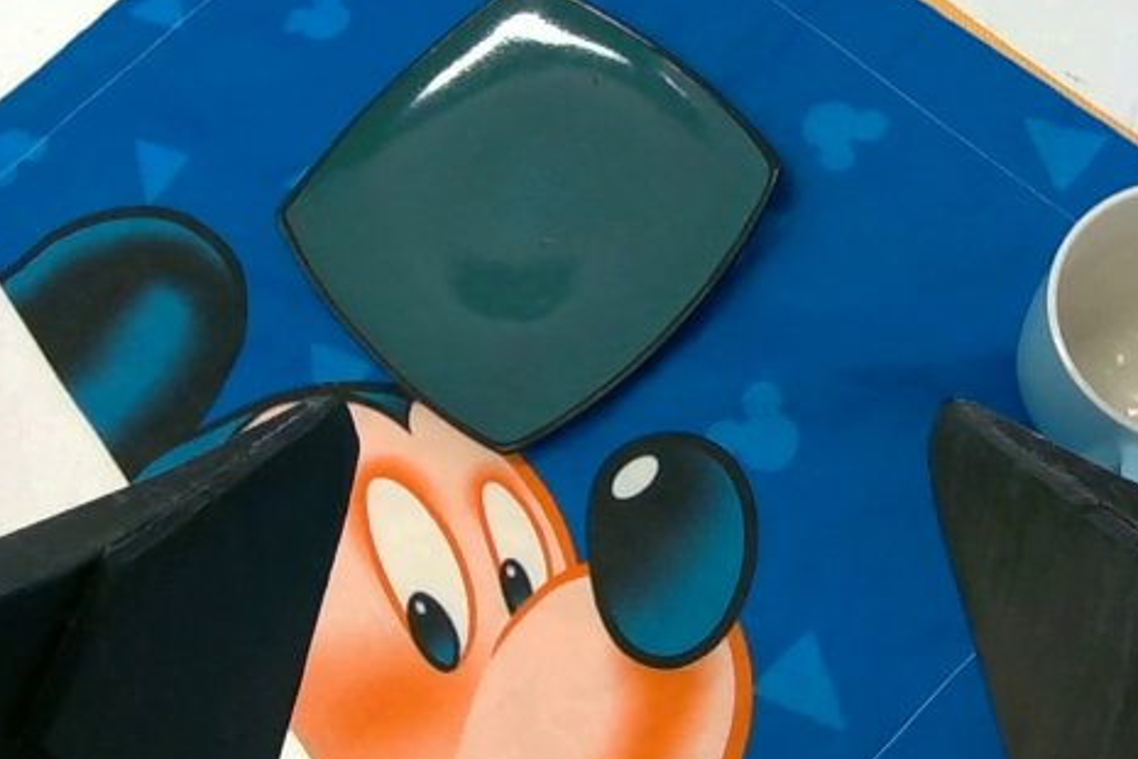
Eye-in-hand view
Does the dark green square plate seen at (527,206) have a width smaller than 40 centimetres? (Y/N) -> Y
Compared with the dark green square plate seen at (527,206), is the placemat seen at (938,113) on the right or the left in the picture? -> Right
